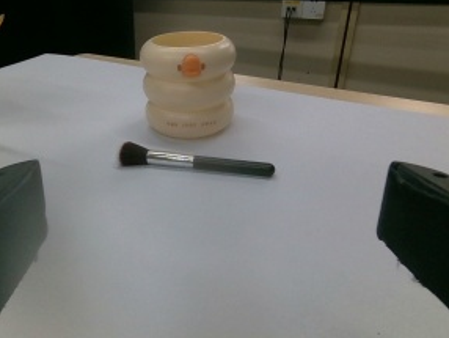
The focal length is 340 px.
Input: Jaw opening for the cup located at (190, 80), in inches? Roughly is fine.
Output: approx. 4 in
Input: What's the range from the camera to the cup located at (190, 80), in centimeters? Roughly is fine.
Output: approx. 34 cm
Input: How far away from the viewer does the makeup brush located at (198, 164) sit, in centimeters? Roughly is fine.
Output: approx. 32 cm
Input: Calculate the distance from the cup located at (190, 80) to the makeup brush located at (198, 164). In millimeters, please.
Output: approx. 83 mm
